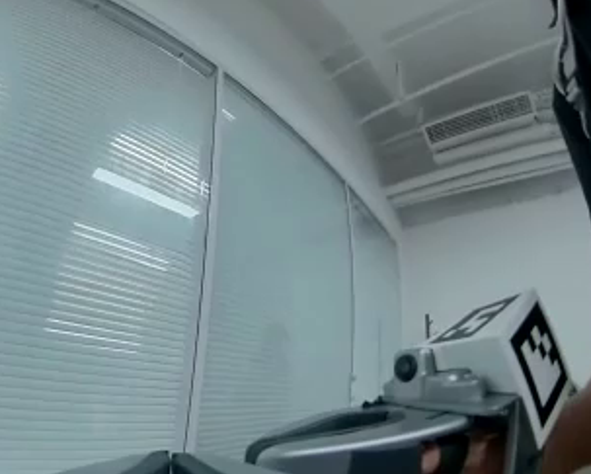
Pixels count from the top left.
[request] Tell me how far into the scene pixel (281, 369) sits, measured from the camera. Round it. Tell me briefly.
[reply] Roughly 1.05 m from the viewpoint.
[request] What's the straight distance from pixel (262, 51) over to pixel (172, 301)? Round it. Answer in a sentence.
[reply] I'd say 1.55 m.
[request] Which one is closer up, pixel (172, 301) or pixel (235, 303)? Tell me briefly.
[reply] Should be pixel (172, 301).
[request] Determine whether pixel (190, 416) or pixel (320, 192) is closer to the camera. Tell me briefly.
[reply] Going with pixel (190, 416).
[request] What is the distance between the camera and pixel (262, 51)? Round it. Tell me briefly.
[reply] 1.65 m, roughly.
[request] How far does the camera sit from pixel (51, 170)? Round it. Answer in a sentence.
[reply] Its depth is about 0.54 m.
[request] Give me the direct distance from pixel (51, 170) to pixel (235, 303). Round it. Tell me briefly.
[reply] Best guess: 0.66 m.
